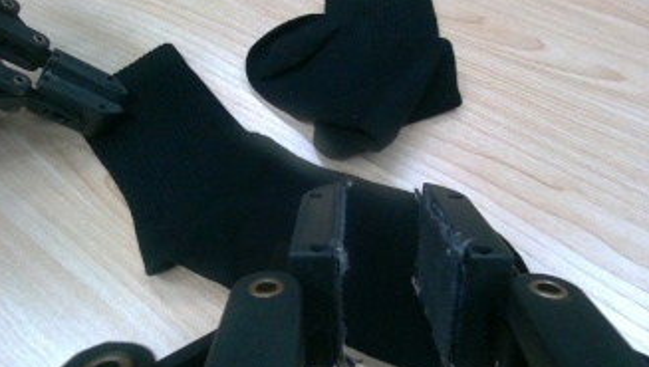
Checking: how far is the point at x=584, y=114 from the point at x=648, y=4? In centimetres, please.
approx. 11.5 cm
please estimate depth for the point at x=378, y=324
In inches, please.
approx. 7.4 in
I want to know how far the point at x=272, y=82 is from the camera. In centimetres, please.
approx. 26.3 cm
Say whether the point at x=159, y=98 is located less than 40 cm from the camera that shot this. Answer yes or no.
yes
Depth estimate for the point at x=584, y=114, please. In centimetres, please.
approx. 24.4 cm
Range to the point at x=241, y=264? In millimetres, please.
approx. 205 mm
